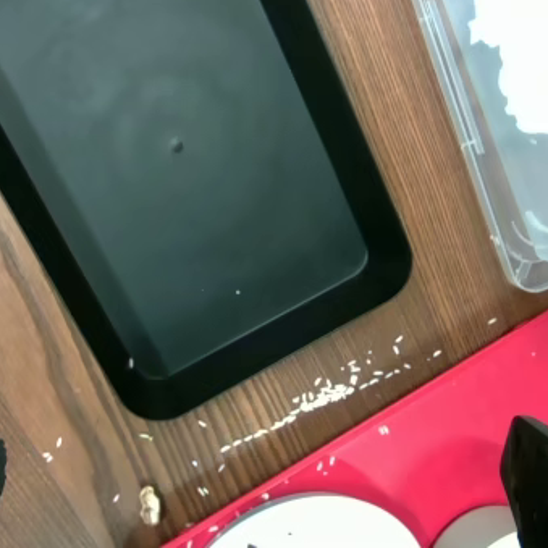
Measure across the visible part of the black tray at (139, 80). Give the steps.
Real size ≈ 20.8 cm
Opposite edges: (9, 205), (318, 33)
Apparent size = √((318 − 9)² + (205 − 33)²) = 354 px
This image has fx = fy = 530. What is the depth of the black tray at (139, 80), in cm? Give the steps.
Distance = focal length × real size / apparent size = 530 × 20.8 / 354 = 31.1 cm
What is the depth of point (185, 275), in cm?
32.2
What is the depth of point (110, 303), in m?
0.315
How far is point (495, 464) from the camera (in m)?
0.389
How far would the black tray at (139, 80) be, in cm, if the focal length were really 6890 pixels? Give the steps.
Distance = focal length × real size / apparent size = 6890 × 20.8 / 354 = 404.8 cm
